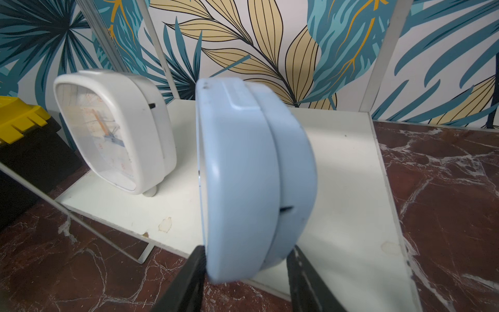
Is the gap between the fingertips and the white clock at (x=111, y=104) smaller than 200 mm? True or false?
True
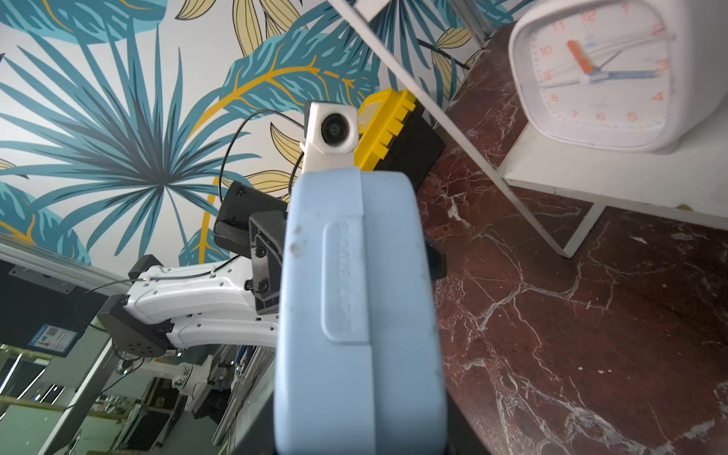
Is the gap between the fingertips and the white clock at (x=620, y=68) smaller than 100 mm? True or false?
False
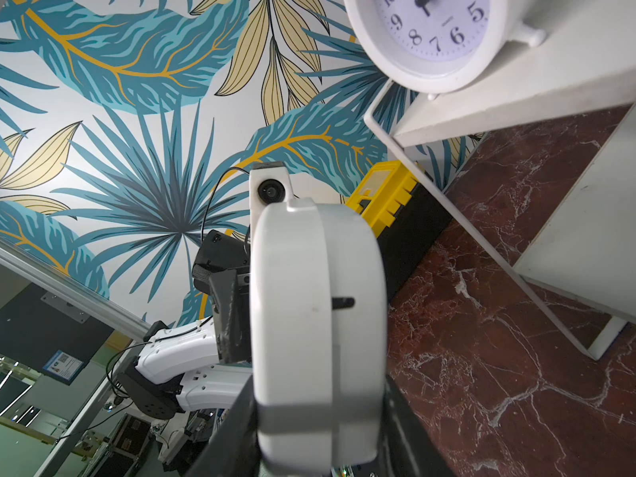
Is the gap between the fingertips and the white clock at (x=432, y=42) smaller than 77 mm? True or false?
False
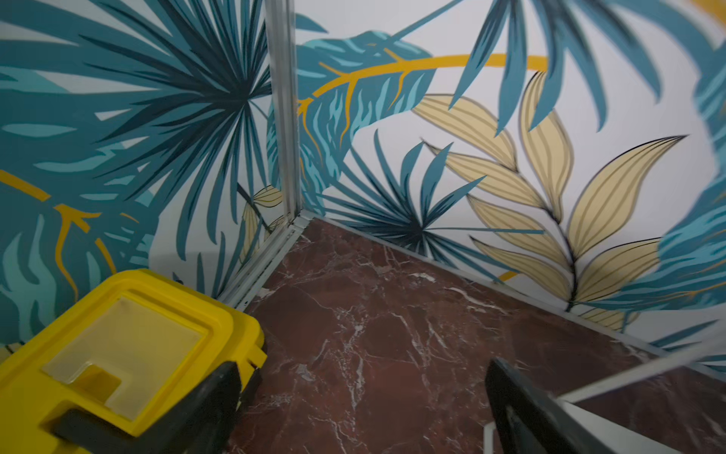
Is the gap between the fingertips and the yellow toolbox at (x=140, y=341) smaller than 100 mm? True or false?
False
